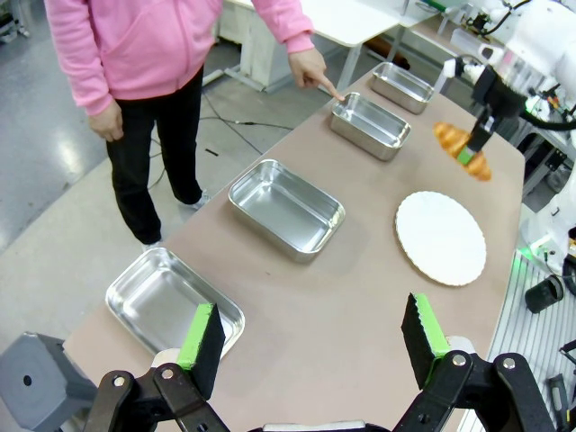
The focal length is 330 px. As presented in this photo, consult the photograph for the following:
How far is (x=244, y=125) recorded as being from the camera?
1.98m

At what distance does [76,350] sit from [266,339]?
0.974 ft

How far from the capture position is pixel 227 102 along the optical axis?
2.09 metres

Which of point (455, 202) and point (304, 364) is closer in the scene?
point (304, 364)

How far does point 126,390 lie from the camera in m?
0.08

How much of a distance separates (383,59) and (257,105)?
1418mm

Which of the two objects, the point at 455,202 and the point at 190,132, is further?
the point at 190,132

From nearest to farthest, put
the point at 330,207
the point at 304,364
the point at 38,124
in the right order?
the point at 304,364
the point at 330,207
the point at 38,124

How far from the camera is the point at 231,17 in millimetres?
2157

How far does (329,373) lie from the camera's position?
1.494 ft

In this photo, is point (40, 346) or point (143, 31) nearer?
point (143, 31)

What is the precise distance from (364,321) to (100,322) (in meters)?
0.42

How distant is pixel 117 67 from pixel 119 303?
564 mm

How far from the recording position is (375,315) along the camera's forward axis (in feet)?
1.70

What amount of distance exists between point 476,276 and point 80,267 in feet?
5.16

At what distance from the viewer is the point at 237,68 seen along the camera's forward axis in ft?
7.40

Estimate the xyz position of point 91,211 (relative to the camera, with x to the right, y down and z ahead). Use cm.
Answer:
(-102.5, -5.1, 149.3)

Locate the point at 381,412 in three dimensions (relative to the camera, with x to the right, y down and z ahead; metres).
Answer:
(0.144, 0.295, 0.429)

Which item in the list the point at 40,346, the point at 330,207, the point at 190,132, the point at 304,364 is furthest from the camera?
the point at 190,132

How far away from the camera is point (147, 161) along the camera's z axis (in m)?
1.05

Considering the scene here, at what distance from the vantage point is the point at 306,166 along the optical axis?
0.67 metres

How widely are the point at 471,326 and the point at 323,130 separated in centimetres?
53.4

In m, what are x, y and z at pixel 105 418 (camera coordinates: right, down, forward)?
(-0.050, 0.054, 0.068)
